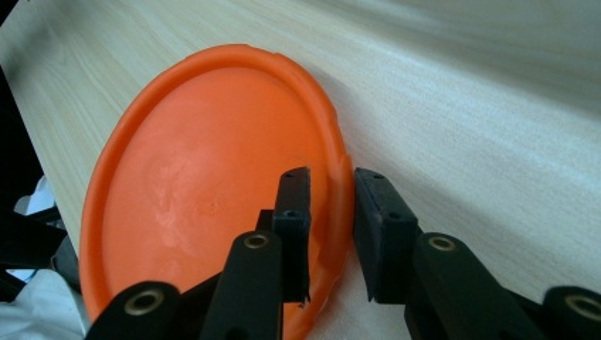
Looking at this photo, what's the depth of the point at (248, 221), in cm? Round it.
Looks like 12 cm.

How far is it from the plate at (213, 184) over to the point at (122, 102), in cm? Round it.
Approximately 13 cm.

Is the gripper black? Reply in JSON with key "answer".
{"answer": "yes"}

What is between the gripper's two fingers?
The raised rim of a round orange plate or lid is between them.

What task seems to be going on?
The gripper seems to be grasping a round orange object by its rim, perhaps to pick it up.

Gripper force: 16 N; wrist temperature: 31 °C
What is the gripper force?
16 N

